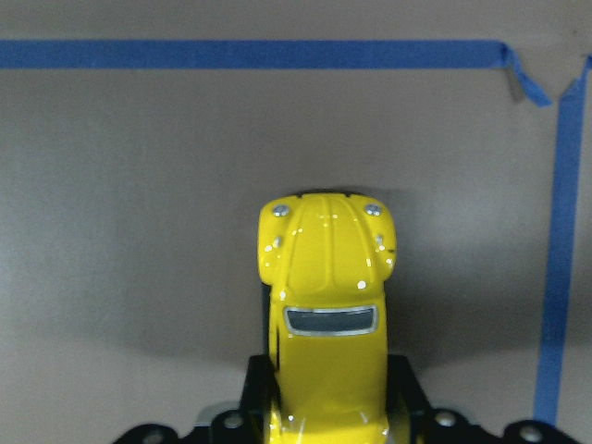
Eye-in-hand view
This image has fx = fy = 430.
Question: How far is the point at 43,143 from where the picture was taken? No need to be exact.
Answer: 16 centimeters

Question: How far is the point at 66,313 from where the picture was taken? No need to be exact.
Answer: 17 centimeters

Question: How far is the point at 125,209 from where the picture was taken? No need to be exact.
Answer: 17 centimeters

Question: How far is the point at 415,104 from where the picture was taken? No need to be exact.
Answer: 16 centimeters

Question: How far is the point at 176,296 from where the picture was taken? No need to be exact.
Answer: 17 centimeters

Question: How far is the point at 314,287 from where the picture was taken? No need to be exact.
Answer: 14 centimeters

